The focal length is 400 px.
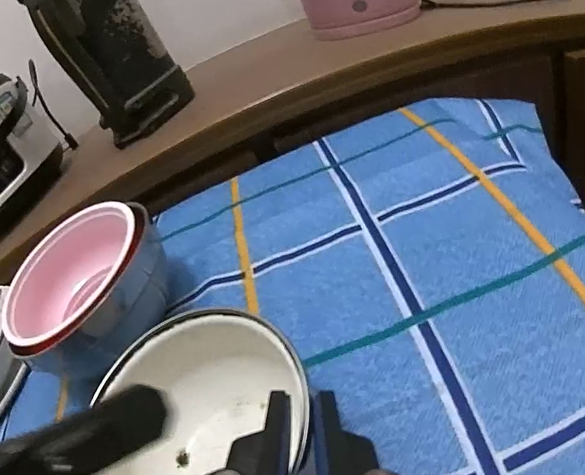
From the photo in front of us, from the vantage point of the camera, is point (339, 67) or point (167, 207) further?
point (167, 207)

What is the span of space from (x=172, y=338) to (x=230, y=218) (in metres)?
0.147

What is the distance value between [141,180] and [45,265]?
0.137 m

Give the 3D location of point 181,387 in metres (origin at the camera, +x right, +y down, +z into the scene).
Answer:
(-0.051, 0.066, 0.165)

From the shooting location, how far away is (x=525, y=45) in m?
0.338

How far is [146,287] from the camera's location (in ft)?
0.690

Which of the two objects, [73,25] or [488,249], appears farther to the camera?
[73,25]

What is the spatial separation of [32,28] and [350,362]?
2.607 feet

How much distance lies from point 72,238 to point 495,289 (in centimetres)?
28.5

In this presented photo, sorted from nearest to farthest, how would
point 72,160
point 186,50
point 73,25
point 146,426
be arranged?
point 146,426, point 73,25, point 72,160, point 186,50

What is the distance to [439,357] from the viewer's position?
16.1cm

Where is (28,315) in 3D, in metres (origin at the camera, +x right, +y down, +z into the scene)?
(-0.189, 0.047, 0.234)

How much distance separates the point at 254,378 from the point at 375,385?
0.175ft

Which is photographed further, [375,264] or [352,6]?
[352,6]

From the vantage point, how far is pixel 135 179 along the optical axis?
366mm

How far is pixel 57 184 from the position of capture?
481 mm

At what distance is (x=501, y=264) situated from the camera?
0.603ft

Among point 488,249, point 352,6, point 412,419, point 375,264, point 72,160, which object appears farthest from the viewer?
point 72,160

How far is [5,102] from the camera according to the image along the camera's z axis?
0.409 meters

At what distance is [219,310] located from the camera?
0.160 meters

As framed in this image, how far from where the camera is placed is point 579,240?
17.2cm

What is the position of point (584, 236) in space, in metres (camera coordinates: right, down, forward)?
(0.157, -0.007, 0.172)

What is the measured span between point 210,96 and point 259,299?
303mm
